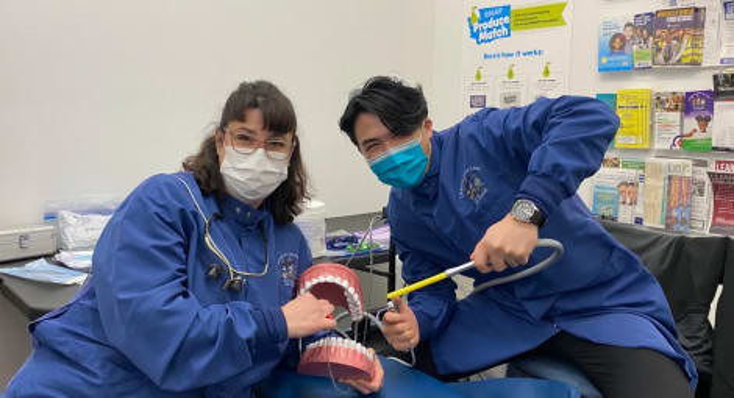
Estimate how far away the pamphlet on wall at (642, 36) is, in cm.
234.8
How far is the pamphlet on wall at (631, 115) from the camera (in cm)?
239.6
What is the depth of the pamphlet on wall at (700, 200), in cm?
220.9
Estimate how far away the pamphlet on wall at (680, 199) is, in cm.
225.6
